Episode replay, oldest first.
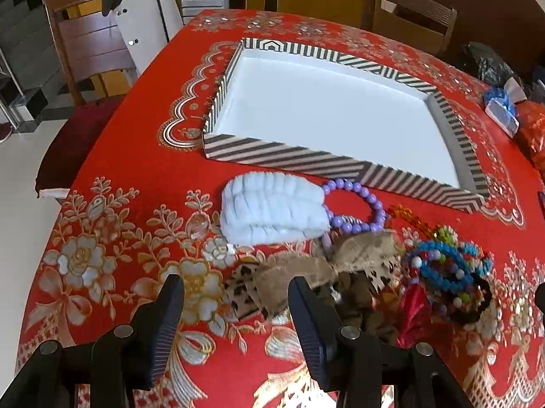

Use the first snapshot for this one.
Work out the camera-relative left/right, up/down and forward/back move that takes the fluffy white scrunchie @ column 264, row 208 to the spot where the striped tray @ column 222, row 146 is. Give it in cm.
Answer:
3.2 to the left, 5.7 up and 4.8 forward
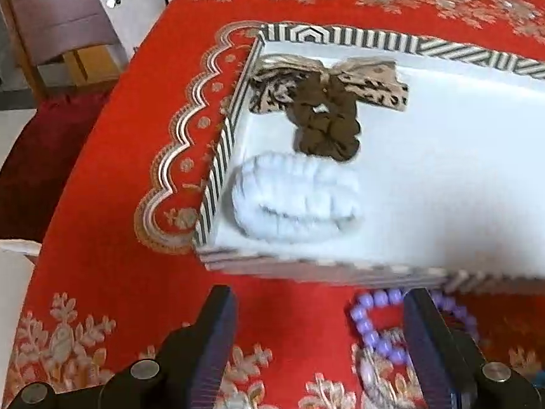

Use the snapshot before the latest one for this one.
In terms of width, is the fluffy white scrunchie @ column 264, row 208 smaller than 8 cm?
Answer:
yes
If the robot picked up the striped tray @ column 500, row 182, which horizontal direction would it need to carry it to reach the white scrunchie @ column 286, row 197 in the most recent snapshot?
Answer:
left
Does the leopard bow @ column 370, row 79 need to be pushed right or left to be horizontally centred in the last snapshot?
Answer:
left
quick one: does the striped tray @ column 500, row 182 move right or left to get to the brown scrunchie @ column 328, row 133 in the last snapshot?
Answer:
left
